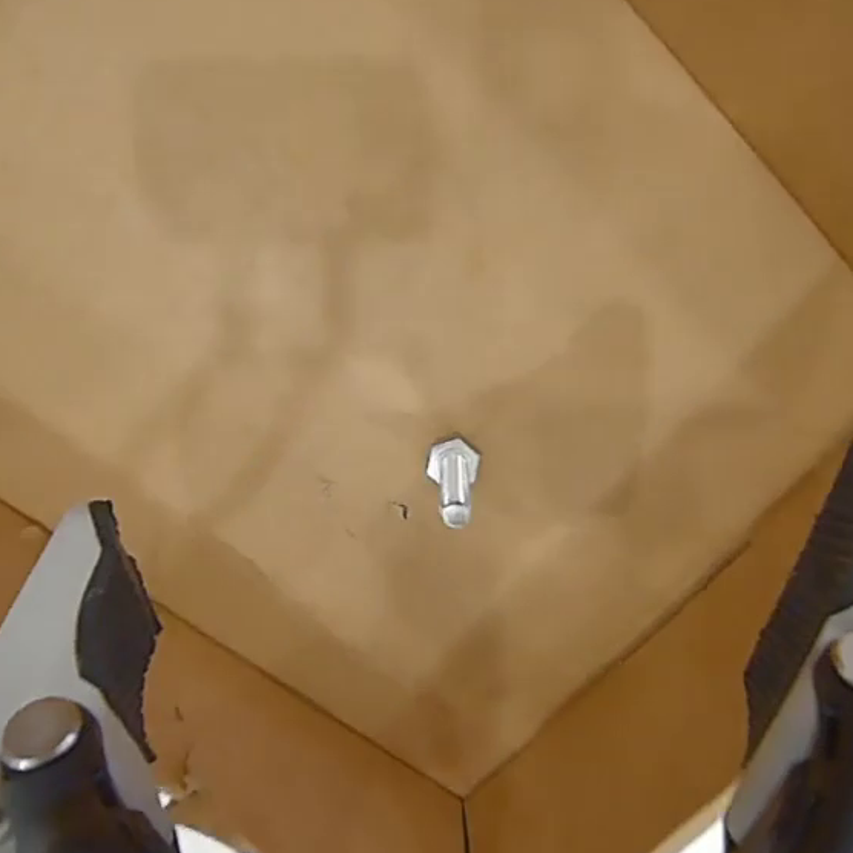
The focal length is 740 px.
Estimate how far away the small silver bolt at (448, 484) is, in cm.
20.7
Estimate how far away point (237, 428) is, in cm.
19.8
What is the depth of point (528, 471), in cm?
21.0
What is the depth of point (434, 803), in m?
0.235
